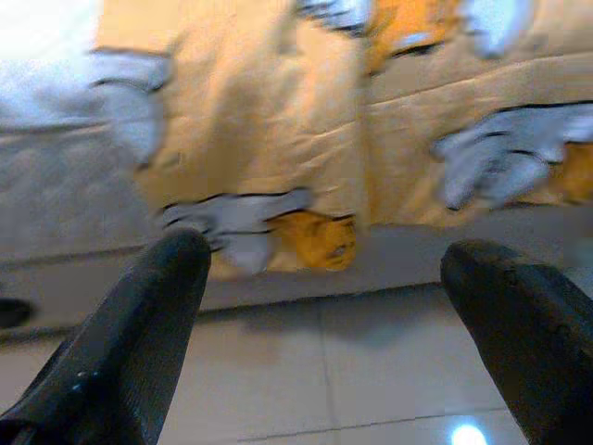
What's the camera depth reading for the point at 92,63?
=> Around 468 millimeters
Tell me the distance from the viewpoint to the point at 118,209.
=> Around 572 millimeters
depth of the point at 556,78
=> Around 457 millimeters
What's the distance from my viewpoint to the point at 313,265?
=> Around 550 millimeters
If I drew a straight line from the point at 371,50 to the point at 362,139, how long would it be?
=> Around 102 millimeters
how far away is the point at 556,78 from the point at 131,136
=> Around 544 millimeters
